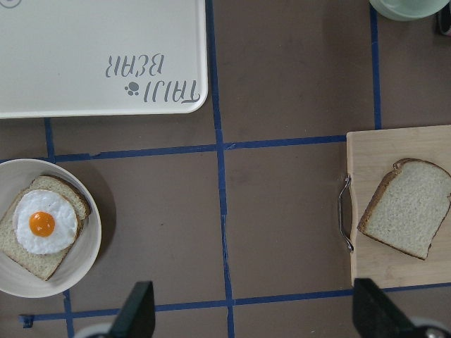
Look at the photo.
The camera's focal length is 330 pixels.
Question: Measured horizontally, which side edge of the photo is a shorter distance from the plate at x=17, y=172: left or right?
Answer: Left.

Question: Which border of the frame, right or left, lies nearest the plate at x=17, y=172?
Answer: Left.

